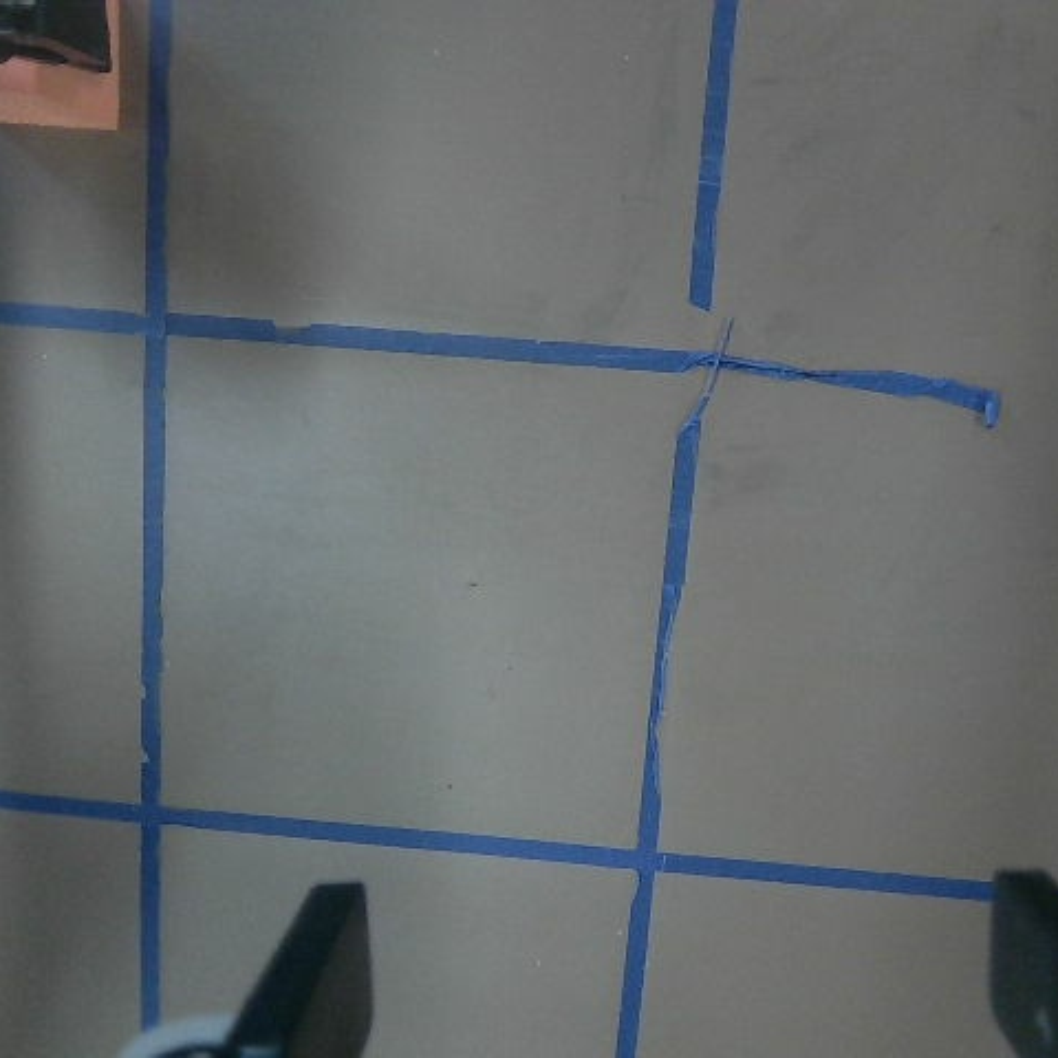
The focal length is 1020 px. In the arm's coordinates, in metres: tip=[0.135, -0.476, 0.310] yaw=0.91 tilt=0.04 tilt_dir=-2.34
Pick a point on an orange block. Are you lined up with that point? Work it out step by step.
Orange block: pixel (12, 93)
Going straight down, the gripper lands at: (654, 590)
Gap right in the image ≈ -0.247 m
Gap up in the image ≈ 0.208 m
Image right, in the arm's axes = (cos(yaw), sin(yaw)) = (cos(0.91), sin(0.91)) = (0.614, 0.790)
Image up, in the arm's axes = (-sin(yaw), cos(yaw)) = (-0.790, 0.614)
Move = gap right × image right + gap up × image up = -0.247 × (0.614, 0.790) + 0.208 × (-0.790, 0.614) = (-0.316, -0.067) m
New position = tip + move = (0.135, -0.476) + (-0.316, -0.067) = (-0.181, -0.543) m
Distance to move = √((-0.316)² + (-0.067)²) = 0.323 m
Lined up (within 0.02 m)? 0.323 ≥ 0.02, so no
